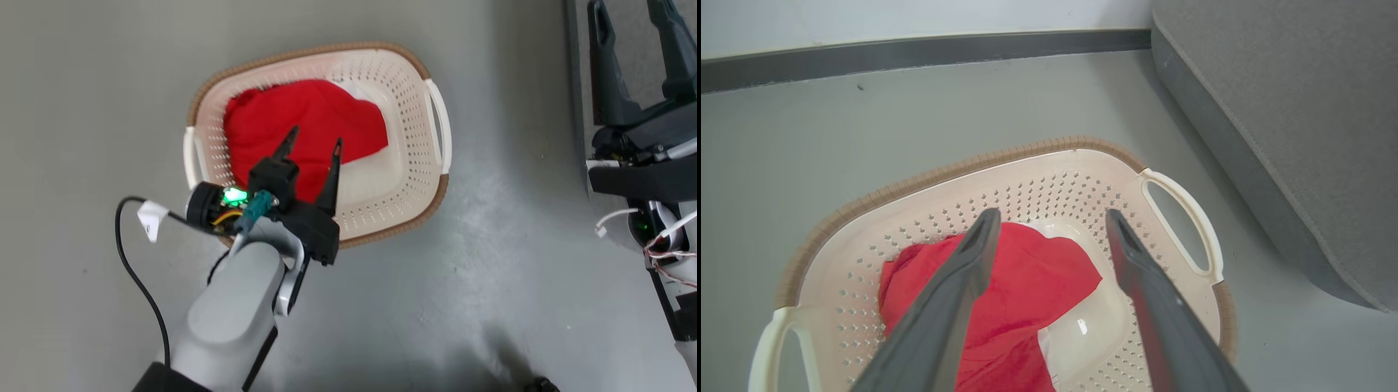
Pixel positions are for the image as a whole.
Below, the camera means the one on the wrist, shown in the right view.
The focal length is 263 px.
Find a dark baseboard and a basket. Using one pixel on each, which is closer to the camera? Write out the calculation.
Dark baseboard: pixel (918, 51), depth ≈ 41.3 cm
Basket: pixel (962, 164), depth ≈ 21.3 cm
Comparison: 21.3 < 41.3
Closer to the camera: basket
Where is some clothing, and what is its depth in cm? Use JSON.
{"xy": [1027, 283], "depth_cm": 27.4}
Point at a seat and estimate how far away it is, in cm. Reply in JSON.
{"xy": [1300, 109], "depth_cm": 28.5}
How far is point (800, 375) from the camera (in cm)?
24.8
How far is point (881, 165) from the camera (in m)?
0.352
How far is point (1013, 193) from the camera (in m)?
0.273
